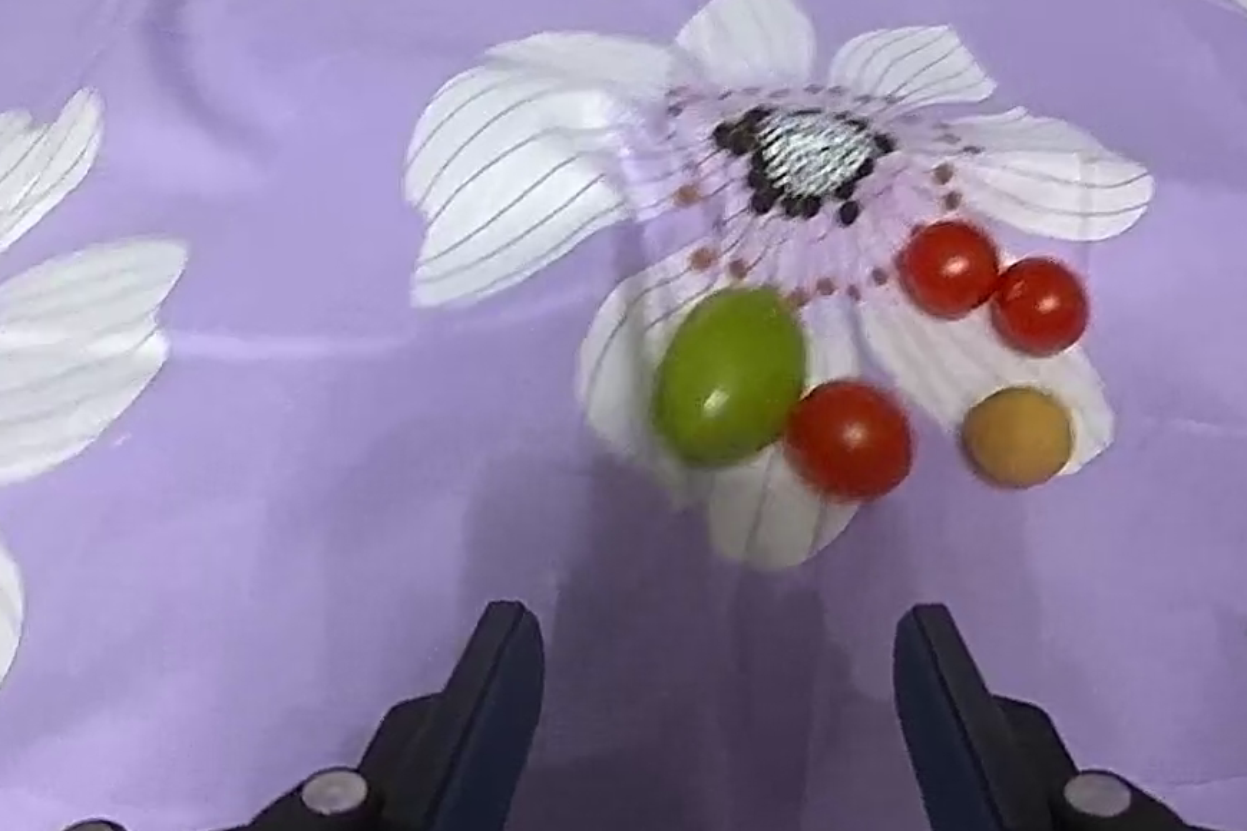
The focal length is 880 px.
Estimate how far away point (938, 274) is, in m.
0.236
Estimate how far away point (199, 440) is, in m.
0.175
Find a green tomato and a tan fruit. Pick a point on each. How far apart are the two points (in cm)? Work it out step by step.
Green tomato: pixel (731, 378), depth ~ 18.6 cm
Tan fruit: pixel (1014, 439), depth ~ 20.3 cm
Offset across the image ~ 6.9 cm
Depth offset = 20.3 - 18.6 = 1.7 cm
Straight-line distance = sqrt(offset across the image**2 + depth offset**2) = sqrt(6.9**2 + 1.7**2) = 7.1 cm
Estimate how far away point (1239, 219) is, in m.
0.268
